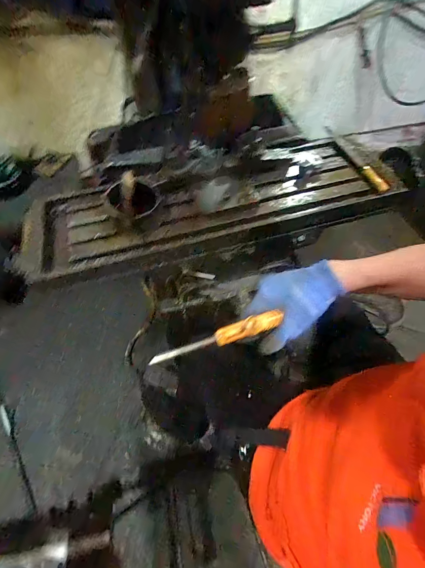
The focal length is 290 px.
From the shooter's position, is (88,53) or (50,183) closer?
(88,53)

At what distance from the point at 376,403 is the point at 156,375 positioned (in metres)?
0.975

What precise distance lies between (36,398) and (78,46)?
152.7cm

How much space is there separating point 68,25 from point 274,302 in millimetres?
1447

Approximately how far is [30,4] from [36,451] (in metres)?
1.738

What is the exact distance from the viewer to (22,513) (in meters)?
1.031

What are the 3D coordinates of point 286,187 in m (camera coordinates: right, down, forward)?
(0.165, -0.216, 0.646)

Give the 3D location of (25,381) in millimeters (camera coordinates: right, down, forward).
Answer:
(-828, 429, 1276)

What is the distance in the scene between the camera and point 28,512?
1.033m

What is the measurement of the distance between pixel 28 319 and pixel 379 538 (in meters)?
1.537

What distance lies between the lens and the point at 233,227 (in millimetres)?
594

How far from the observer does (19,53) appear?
1.254 m

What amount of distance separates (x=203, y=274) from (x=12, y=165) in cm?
126.8

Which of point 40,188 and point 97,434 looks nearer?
point 97,434

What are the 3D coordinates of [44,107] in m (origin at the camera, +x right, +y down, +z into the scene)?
(-0.839, -0.881, 1.440)

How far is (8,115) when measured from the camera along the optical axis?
4.705 ft

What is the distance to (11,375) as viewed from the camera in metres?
1.272

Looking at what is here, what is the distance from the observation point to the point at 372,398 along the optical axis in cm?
28.0

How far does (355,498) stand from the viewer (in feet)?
0.726

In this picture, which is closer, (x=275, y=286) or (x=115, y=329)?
(x=275, y=286)

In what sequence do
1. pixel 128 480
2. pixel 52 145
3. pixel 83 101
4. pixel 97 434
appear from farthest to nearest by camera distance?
pixel 52 145, pixel 83 101, pixel 97 434, pixel 128 480

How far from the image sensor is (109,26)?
1.117 metres

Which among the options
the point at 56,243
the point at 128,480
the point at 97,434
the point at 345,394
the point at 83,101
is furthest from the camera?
the point at 83,101
